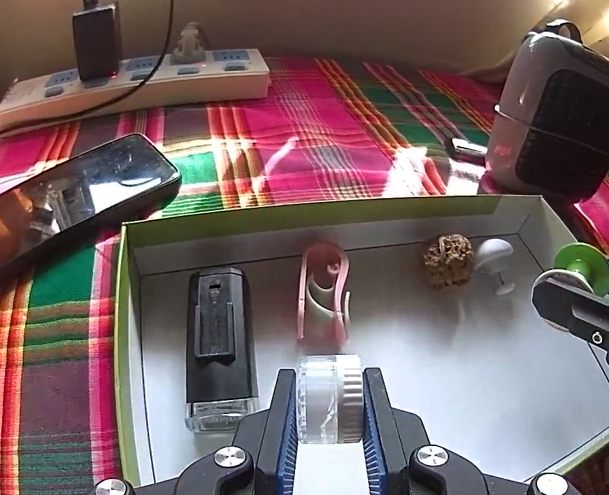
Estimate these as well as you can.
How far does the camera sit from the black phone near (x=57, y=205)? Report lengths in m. About 0.197m from the camera.
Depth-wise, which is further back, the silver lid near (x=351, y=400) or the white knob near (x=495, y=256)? I think the white knob.
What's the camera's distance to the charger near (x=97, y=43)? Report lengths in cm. The depth is 26.9cm.
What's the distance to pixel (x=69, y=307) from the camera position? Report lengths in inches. The camera is 6.5in from pixel (x=69, y=307).
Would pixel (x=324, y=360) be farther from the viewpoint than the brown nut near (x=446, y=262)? No
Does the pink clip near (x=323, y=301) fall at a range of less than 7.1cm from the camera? No
